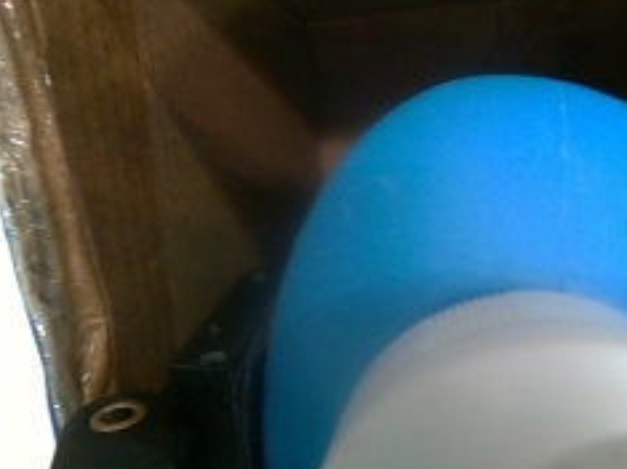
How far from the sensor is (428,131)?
7.3cm

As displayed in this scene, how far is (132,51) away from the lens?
3.42 inches

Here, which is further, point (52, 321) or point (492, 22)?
point (492, 22)

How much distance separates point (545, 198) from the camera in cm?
6.7

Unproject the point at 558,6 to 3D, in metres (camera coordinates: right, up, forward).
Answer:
(0.085, 0.080, 0.195)

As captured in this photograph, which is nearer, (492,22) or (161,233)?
(161,233)

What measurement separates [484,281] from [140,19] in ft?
0.20

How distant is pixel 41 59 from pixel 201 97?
0.04 metres

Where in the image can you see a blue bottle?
(505, 294)

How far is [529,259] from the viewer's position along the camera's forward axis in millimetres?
66

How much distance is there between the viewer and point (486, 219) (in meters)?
0.07

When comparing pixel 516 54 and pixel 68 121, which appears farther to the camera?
pixel 516 54

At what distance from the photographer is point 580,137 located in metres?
0.07

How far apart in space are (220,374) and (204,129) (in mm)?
52

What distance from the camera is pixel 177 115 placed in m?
0.10

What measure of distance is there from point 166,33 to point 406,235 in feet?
0.18

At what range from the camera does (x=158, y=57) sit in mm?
94

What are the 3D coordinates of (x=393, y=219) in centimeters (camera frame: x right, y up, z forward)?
(1.0, 0.2, 7.1)
